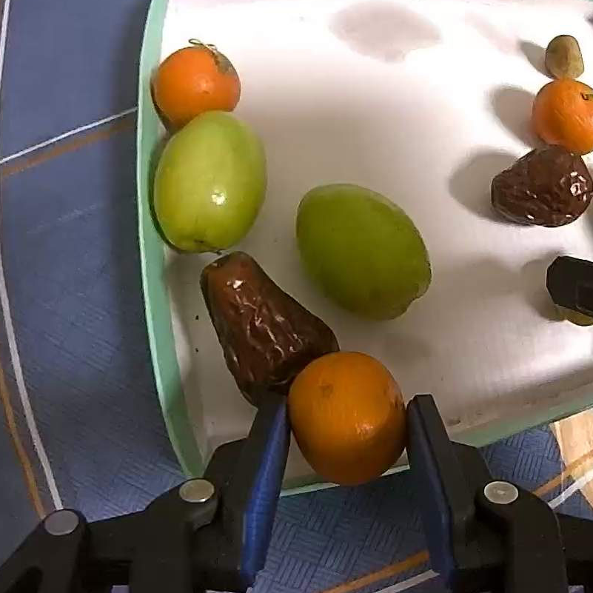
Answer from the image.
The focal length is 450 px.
the green apple at pixel 209,180 vs the tray at pixel 386,70 nearer ... The green apple.
the orange at pixel 344,400 width ... 29 millimetres.
the orange at pixel 344,400 → the green apple at pixel 209,180 length ... 78 millimetres.
